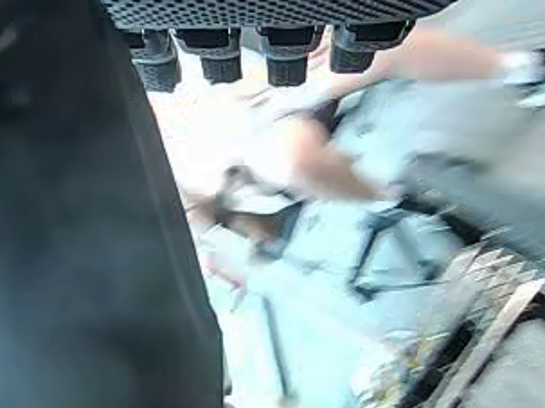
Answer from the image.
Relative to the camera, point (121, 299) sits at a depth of 63 mm.
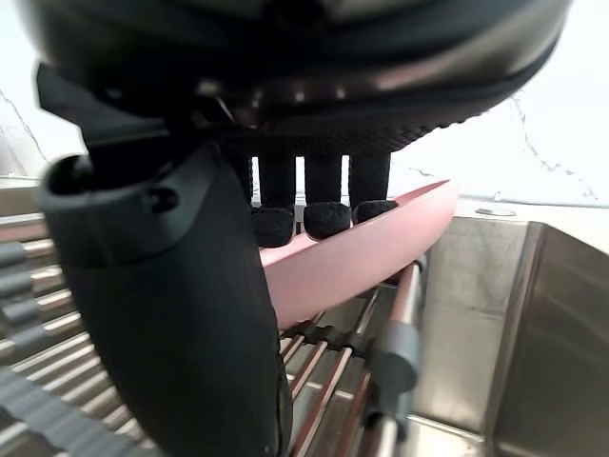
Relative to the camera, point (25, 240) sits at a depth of 173 mm.
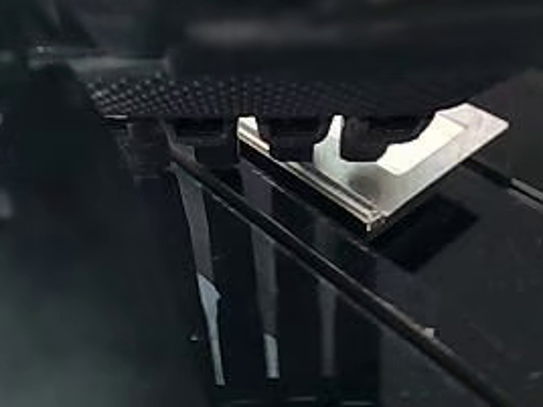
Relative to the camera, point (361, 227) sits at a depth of 183 mm.
